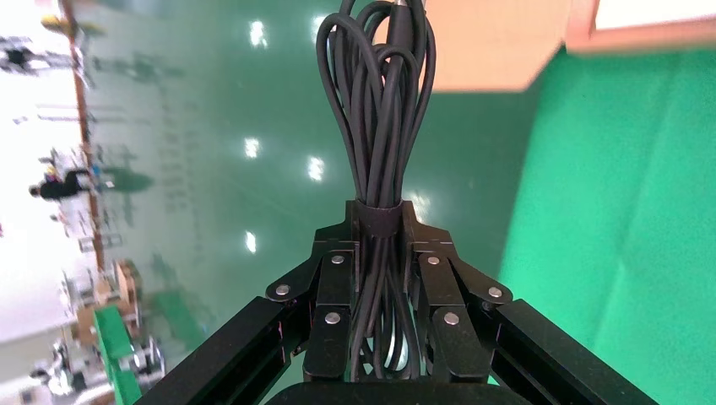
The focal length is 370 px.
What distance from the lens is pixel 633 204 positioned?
0.358 meters

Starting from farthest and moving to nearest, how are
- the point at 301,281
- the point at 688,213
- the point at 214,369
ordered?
the point at 688,213 → the point at 301,281 → the point at 214,369

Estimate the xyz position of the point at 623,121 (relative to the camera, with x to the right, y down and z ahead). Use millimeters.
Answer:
(255, -82, 351)

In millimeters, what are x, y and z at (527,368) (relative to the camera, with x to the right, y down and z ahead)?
(44, 42, 94)

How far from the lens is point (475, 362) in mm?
82

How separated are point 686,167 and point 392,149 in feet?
1.103

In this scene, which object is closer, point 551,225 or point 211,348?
point 211,348

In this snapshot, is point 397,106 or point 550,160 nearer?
point 397,106

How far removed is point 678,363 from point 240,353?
446 mm

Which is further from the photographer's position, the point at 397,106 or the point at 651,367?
the point at 651,367

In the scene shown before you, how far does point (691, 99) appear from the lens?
313 millimetres

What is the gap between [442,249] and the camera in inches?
5.18

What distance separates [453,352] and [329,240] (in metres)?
0.066

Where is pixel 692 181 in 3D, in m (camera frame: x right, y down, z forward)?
(0.295, -0.022, 0.322)

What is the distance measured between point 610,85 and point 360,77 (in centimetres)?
33.8

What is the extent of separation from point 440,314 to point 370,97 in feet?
0.258

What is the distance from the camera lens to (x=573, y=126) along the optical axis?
384 millimetres

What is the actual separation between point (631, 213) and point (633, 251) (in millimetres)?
39

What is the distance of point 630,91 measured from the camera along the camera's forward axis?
13.52 inches

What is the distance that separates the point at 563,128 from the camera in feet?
1.281

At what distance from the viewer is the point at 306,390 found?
0.069m

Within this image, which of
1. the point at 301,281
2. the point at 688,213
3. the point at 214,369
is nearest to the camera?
the point at 214,369

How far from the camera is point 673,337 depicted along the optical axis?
352mm
